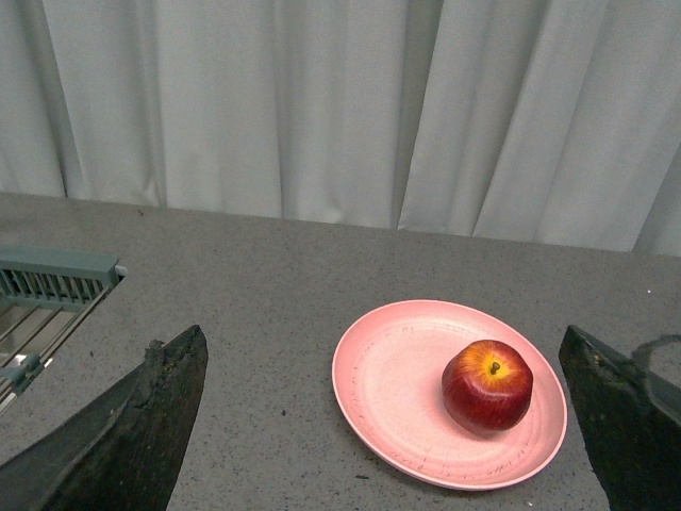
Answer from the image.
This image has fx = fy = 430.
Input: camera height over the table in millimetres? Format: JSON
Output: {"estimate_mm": 349}
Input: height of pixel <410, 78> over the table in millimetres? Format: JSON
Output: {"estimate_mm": 244}
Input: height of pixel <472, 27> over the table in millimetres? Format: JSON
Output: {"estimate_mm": 315}
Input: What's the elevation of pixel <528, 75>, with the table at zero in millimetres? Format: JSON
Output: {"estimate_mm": 264}
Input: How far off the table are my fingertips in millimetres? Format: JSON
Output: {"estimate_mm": 279}
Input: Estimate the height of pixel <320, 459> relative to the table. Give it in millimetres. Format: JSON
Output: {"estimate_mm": 0}
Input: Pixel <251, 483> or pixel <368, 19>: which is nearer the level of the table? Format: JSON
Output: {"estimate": "pixel <251, 483>"}
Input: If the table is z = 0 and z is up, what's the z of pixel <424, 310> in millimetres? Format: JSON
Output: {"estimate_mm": 25}
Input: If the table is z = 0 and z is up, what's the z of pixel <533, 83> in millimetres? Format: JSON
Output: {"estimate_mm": 254}
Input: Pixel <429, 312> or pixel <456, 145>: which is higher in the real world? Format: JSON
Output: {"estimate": "pixel <456, 145>"}
